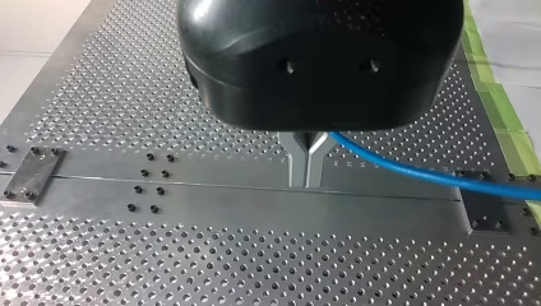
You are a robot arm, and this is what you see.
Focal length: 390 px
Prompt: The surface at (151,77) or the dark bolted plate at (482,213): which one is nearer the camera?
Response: The dark bolted plate at (482,213).

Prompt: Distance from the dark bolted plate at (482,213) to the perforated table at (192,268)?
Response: 15.1 inches.

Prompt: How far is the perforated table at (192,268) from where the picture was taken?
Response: 18.4 inches.

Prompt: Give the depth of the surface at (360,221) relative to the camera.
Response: 20.1 inches.

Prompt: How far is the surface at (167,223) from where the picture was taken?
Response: 19.9 inches.

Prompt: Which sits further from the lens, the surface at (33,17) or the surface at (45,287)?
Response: The surface at (33,17).

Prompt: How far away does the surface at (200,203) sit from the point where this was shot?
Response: 20.7 inches.

